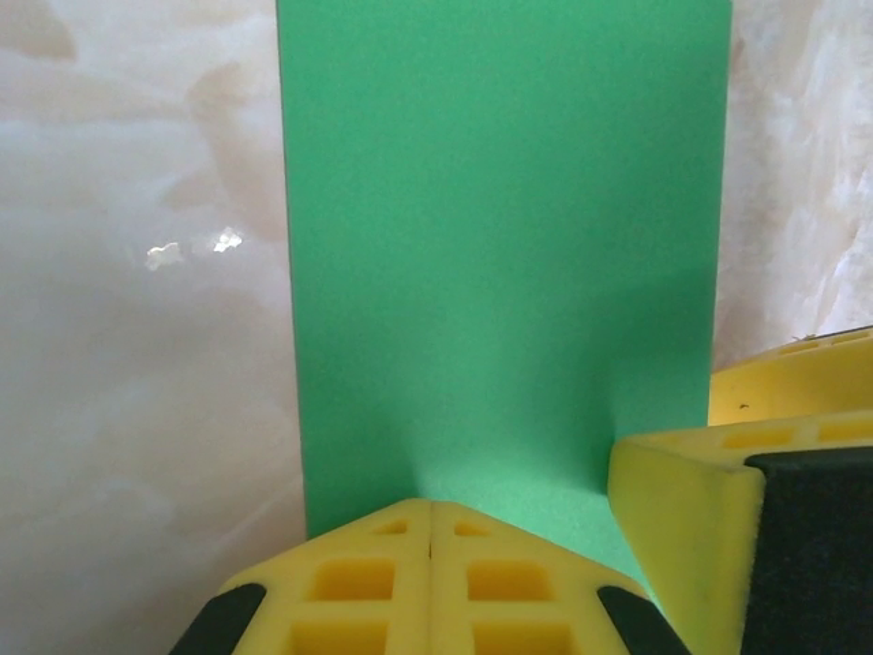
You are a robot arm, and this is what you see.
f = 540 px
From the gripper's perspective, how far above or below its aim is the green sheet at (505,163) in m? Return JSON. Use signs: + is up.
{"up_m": 0.057}
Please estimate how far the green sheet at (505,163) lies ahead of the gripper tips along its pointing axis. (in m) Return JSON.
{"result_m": 0.029}
